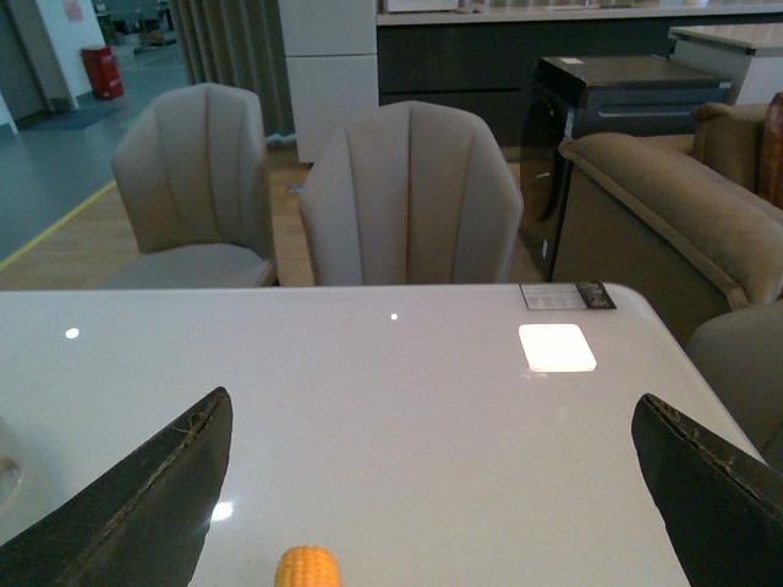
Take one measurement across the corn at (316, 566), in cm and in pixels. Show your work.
Physical size: about 4.6 cm
Edges: (278, 566), (337, 566)
Apparent size = 337 - 278 = 59 px
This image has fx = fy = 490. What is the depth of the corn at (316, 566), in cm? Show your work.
Distance from the camera = focal length * physical size / apparent size = 490 * 4.6 / 59 = 38.2 cm
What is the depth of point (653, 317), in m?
0.760
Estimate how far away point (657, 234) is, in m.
1.268
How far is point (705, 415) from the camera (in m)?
0.581
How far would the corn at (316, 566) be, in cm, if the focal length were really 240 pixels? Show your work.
Distance from the camera = focal length * physical size / apparent size = 240 * 4.6 / 59 = 18.7 cm
